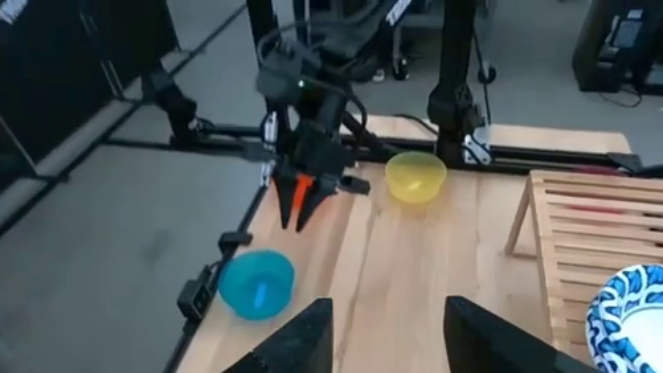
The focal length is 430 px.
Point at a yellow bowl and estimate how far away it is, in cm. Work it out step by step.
Location: (416, 169)
Opposite edges: (385, 177), (445, 177)
Apparent span = 445 - 385 = 60 px
Real span ≈ 11.3 cm
Depth = focal length × real span / apparent span = 430 × 11.3 / 60 = 81.0 cm
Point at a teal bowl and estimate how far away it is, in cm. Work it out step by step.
Location: (257, 278)
Opposite edges: (219, 285), (293, 285)
Apparent span = 293 - 219 = 74 px
Real span ≈ 11.3 cm
Depth = focal length × real span / apparent span = 430 × 11.3 / 74 = 65.7 cm
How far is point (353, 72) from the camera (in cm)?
55.4
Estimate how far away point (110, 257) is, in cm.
184.7
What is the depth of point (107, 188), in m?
2.17
